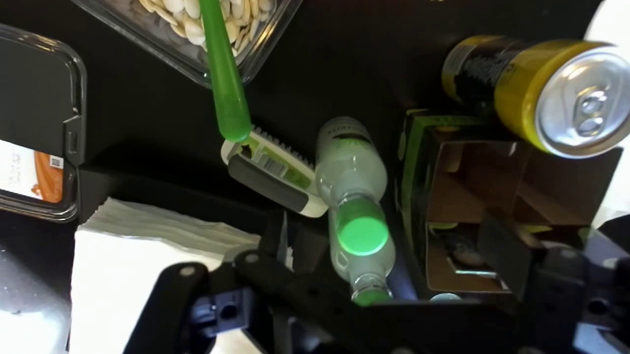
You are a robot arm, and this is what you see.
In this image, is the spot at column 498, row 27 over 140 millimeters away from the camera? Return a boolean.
true

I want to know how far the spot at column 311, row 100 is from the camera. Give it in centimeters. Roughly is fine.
32 centimeters

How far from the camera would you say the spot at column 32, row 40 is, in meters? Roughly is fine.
0.29 meters

